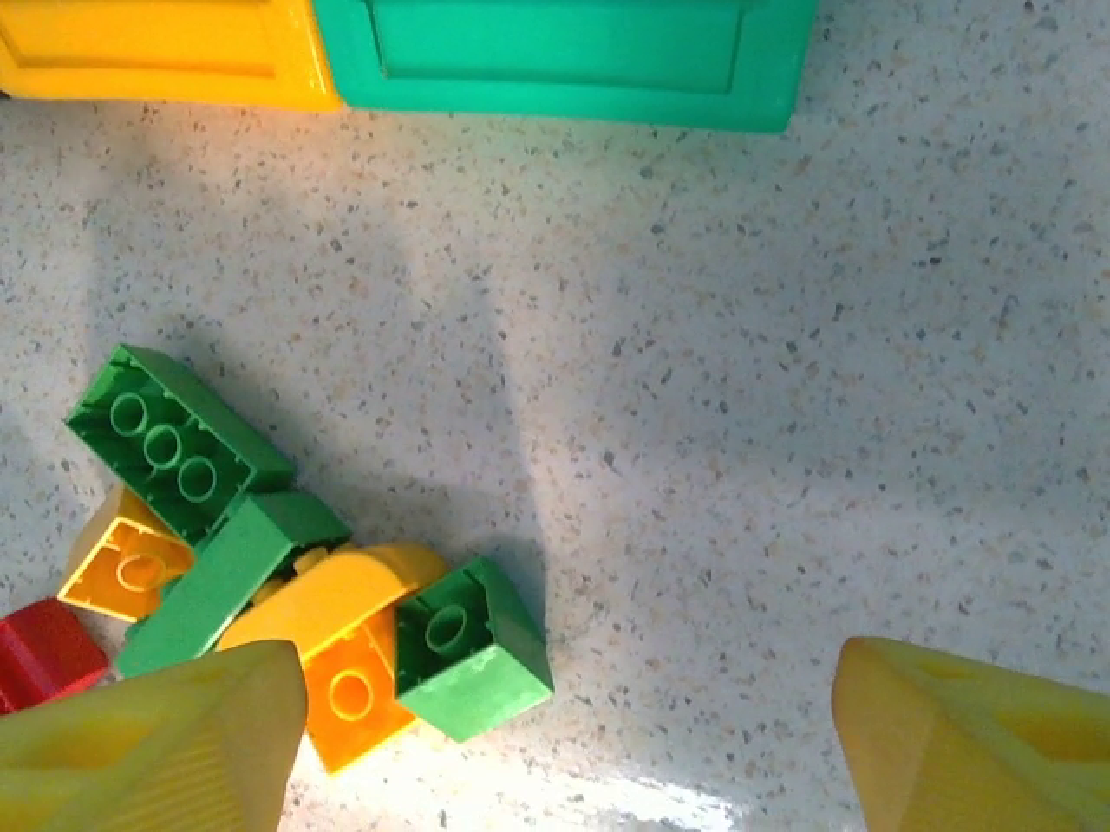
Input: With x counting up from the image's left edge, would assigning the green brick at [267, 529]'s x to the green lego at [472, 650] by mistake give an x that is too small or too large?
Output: too small
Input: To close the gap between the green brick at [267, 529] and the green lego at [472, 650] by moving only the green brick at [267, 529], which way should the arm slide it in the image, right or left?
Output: right
